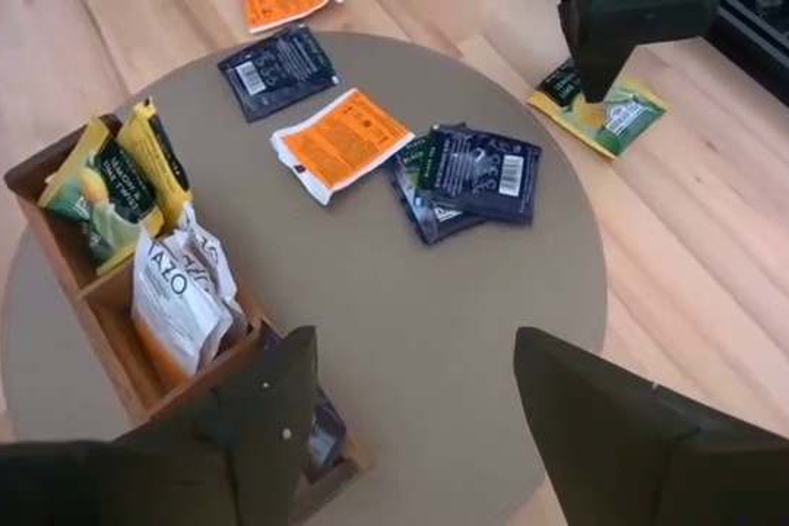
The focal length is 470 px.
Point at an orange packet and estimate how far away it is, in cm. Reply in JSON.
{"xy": [330, 148], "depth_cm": 32.3}
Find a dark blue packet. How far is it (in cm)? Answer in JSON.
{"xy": [282, 70], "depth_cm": 35.1}
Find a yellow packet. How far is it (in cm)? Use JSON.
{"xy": [142, 136], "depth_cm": 25.6}
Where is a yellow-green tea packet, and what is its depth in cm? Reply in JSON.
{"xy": [607, 123], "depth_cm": 31.9}
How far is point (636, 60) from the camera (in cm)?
34.4
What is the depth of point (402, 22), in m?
0.372
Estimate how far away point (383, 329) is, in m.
0.279
